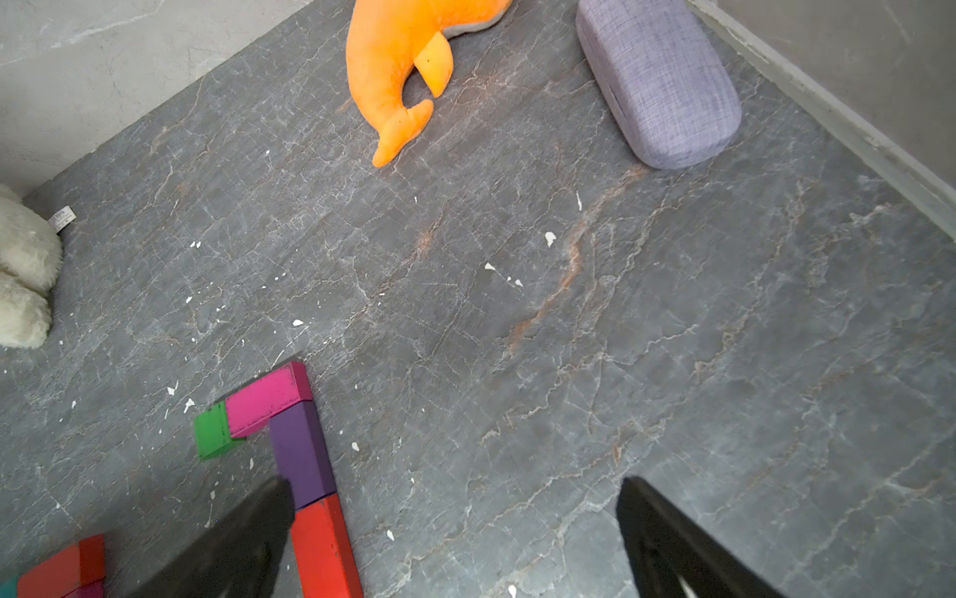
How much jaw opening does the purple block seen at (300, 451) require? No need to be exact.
Approximately 34 mm
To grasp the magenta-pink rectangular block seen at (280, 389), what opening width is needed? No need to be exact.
Approximately 29 mm
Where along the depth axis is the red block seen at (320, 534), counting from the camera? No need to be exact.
Approximately 210 mm
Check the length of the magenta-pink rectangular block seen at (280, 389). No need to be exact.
Approximately 64 mm
